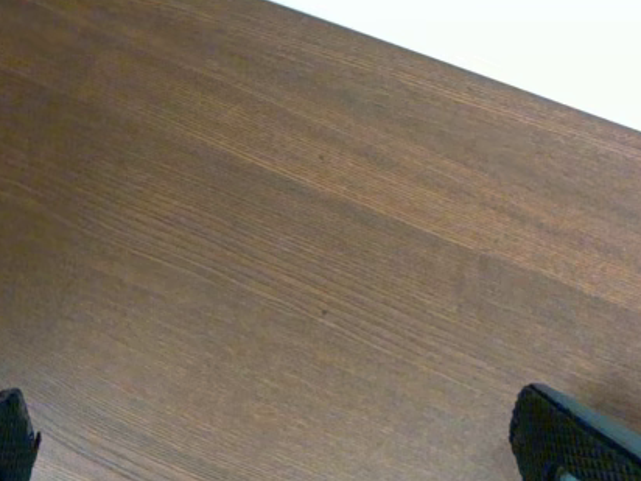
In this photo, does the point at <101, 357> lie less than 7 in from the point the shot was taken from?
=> No
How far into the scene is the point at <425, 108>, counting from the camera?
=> It's 17.4 in away.
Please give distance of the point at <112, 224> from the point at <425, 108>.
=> It's about 11.2 in.
